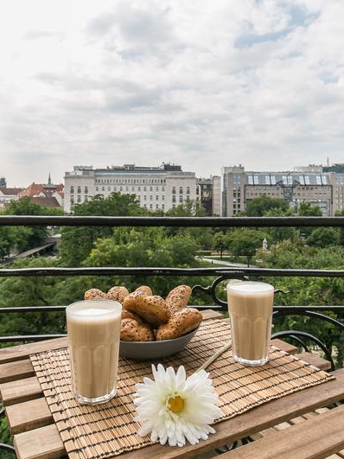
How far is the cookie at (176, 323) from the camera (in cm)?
88.2
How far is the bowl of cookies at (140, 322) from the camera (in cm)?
88.8
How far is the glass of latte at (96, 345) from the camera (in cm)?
72.9
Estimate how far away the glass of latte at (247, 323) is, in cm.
89.9
